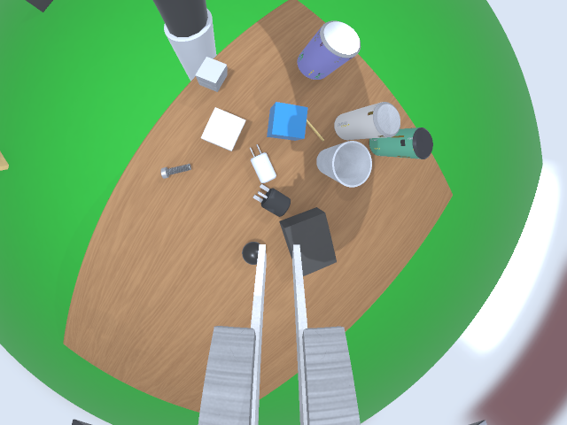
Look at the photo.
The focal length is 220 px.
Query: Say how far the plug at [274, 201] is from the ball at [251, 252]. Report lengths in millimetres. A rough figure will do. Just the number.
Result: 98
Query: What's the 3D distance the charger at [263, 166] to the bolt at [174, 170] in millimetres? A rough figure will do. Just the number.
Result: 151
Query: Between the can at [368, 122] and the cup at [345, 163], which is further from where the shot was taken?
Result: cup
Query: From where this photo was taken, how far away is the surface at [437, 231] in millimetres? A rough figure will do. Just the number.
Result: 1631
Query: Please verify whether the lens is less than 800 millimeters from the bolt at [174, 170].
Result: Yes.
